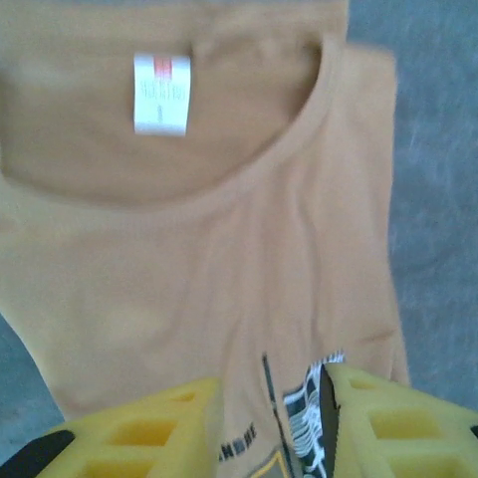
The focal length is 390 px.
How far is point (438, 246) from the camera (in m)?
0.305
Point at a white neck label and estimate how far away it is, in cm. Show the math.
Location: (161, 94)
Opposite edges: (162, 56), (162, 134)
Span in pixels = 134 − 56 = 78 px
True span ≈ 4.0 cm
Depth = focal length × true span ÷ span in pixels = 390 × 4.0 ÷ 78 = 20.0 cm
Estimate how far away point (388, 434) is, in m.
0.069
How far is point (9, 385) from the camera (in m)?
0.181
